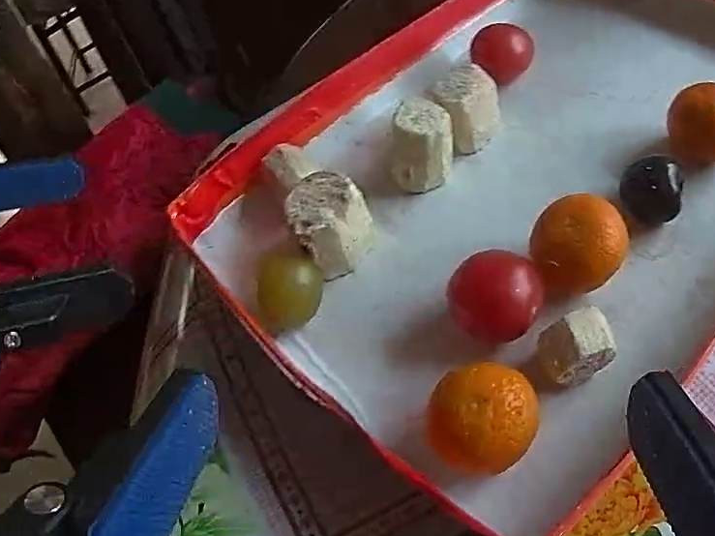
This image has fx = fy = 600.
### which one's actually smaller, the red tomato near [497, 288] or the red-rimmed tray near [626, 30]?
The red tomato

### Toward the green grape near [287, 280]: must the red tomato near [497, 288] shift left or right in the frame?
Left

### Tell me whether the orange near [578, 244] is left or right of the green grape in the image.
Right

